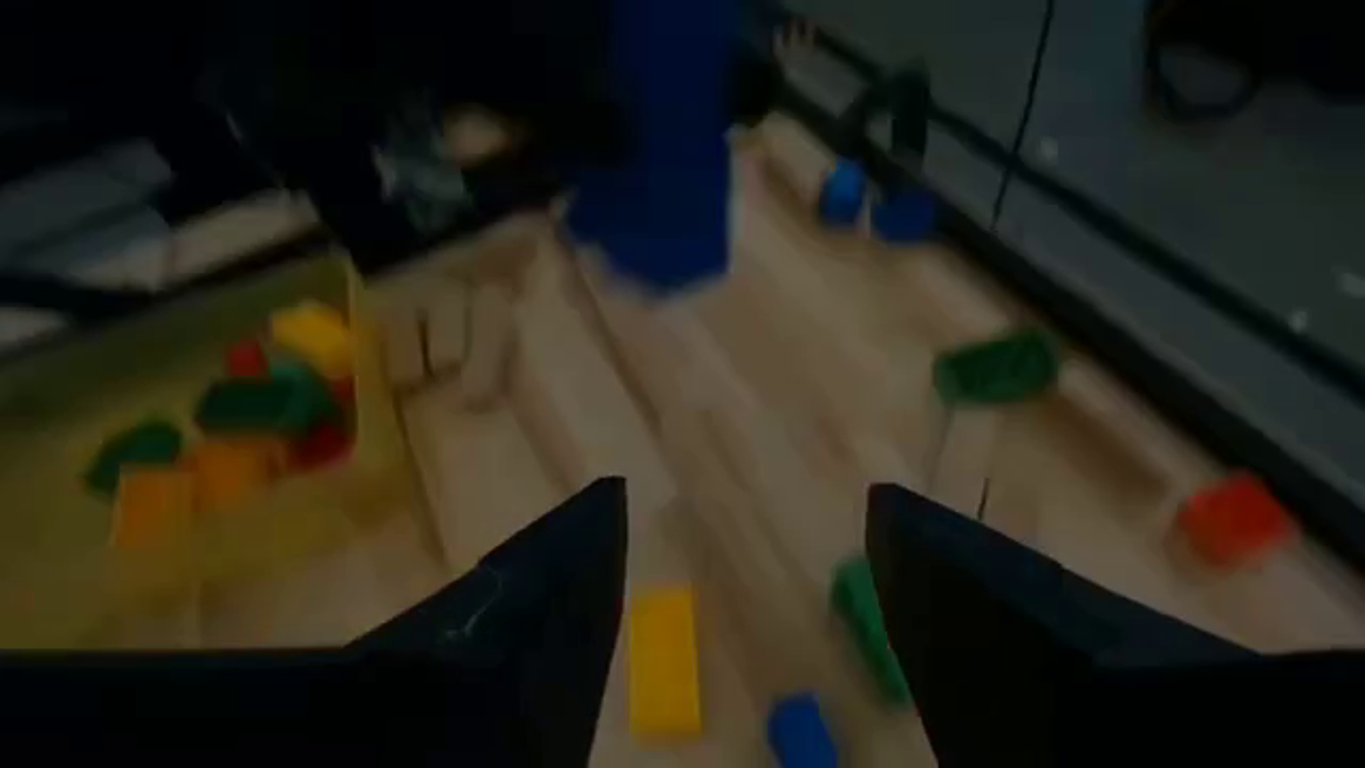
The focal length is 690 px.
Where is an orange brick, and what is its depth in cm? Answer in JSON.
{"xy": [1233, 521], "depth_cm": 32.2}
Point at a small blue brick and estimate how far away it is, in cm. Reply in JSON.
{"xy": [845, 182], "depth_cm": 49.4}
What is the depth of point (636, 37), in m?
0.11
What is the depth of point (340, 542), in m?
0.41
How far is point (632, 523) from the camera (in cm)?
38.9
